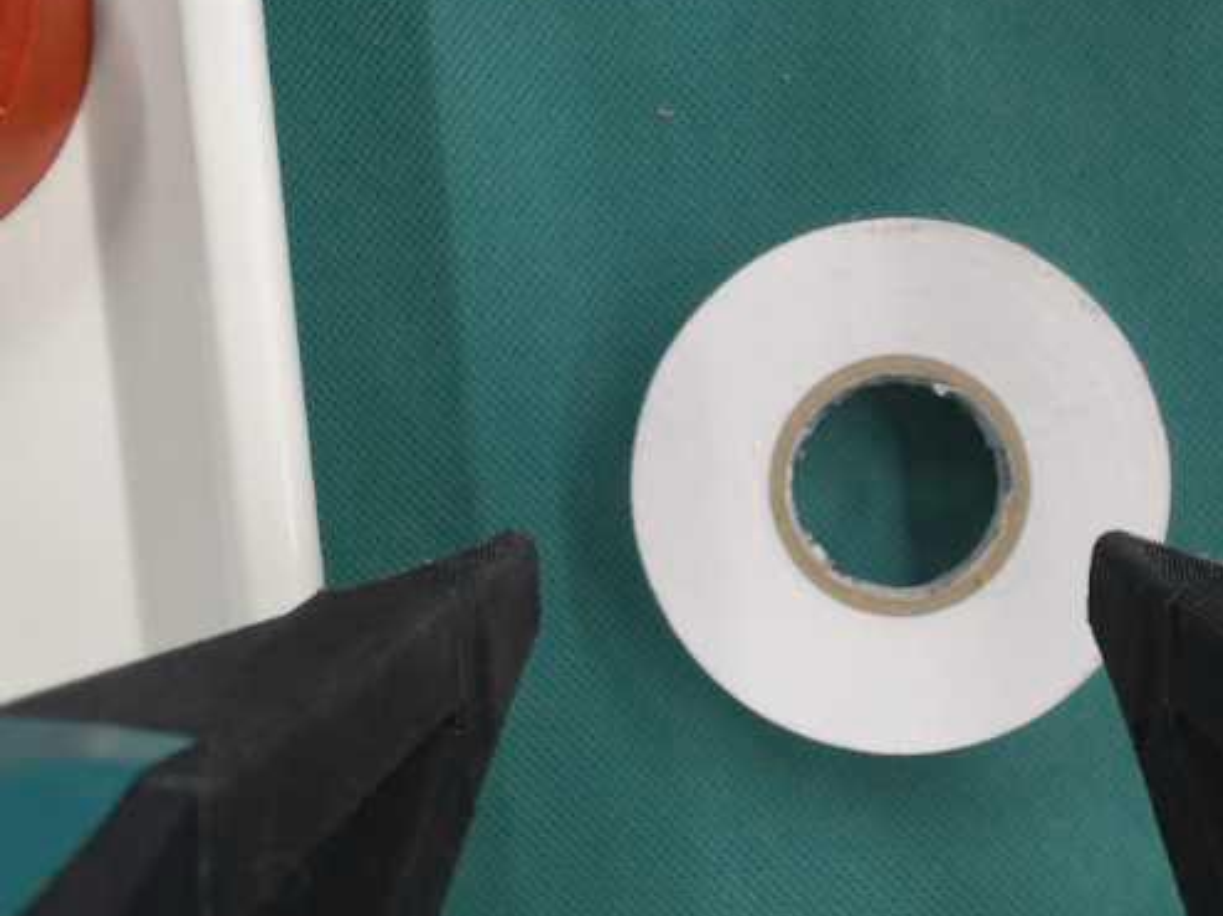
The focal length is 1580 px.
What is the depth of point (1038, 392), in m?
0.22
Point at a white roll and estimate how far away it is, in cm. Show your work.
Pixel: (719, 483)
Edges: (770, 721), (1017, 247)
Size in the image = sqrt((1017 - 770)^2 + (721 - 247)^2) = 534 px
True size: about 7.6 cm
Depth = focal length * true size / size in the image = 1580 * 7.6 / 534 = 22.5 cm
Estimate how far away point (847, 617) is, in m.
0.22
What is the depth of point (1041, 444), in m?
0.22
